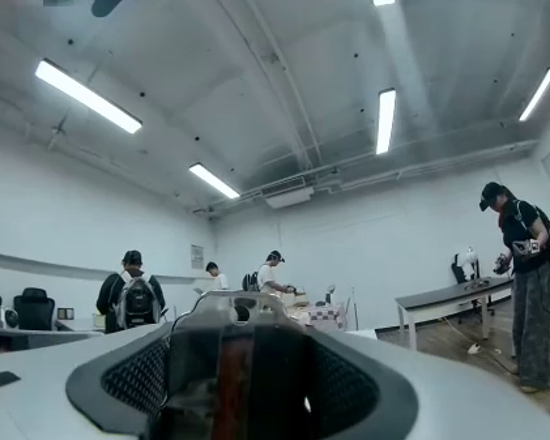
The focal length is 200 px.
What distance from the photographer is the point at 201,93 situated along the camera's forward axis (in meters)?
2.160

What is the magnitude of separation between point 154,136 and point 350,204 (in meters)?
3.896

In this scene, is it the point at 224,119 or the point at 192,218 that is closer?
the point at 224,119

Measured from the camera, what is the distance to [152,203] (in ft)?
10.988

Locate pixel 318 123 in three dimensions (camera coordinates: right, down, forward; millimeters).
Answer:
(775, -1651, 3224)

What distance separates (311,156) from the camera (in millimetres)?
3882

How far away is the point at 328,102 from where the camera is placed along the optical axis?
9.356 feet

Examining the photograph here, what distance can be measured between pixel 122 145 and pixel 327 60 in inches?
126.61

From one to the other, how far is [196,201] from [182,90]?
2527 millimetres

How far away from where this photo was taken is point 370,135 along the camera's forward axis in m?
3.659

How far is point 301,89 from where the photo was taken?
2560mm

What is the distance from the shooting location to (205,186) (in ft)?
13.047

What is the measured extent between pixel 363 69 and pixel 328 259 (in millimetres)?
3352

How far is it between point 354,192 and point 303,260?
1818 millimetres

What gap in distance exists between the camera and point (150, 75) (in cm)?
170.3

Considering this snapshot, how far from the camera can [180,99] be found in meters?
2.138

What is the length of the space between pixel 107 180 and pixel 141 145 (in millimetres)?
861

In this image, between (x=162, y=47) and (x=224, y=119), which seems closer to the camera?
(x=162, y=47)

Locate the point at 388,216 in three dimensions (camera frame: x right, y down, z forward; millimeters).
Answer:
(2301, -85, 3815)

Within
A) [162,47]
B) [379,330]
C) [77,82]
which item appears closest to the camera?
[77,82]

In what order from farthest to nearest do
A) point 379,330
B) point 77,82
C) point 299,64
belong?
point 379,330, point 299,64, point 77,82

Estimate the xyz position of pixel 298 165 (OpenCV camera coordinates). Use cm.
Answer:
(50.1, -113.1, 403.5)

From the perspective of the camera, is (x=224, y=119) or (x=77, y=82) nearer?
(x=77, y=82)
